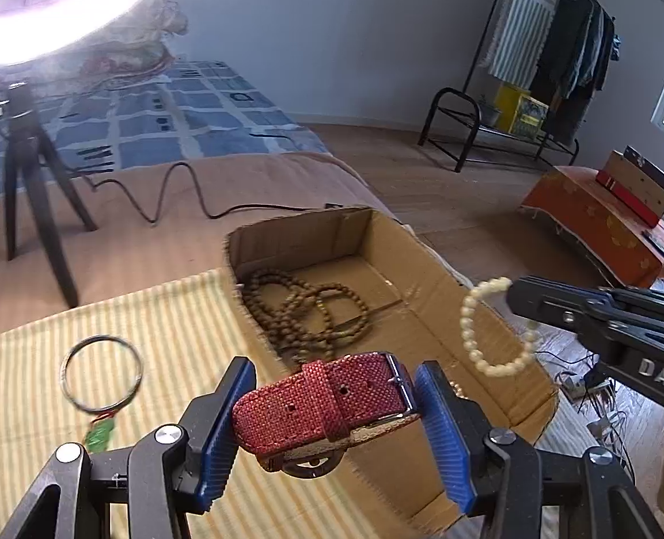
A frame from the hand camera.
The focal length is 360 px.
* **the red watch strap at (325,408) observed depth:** 0.08m
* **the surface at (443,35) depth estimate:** 1.66m
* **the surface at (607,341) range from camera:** 0.10m
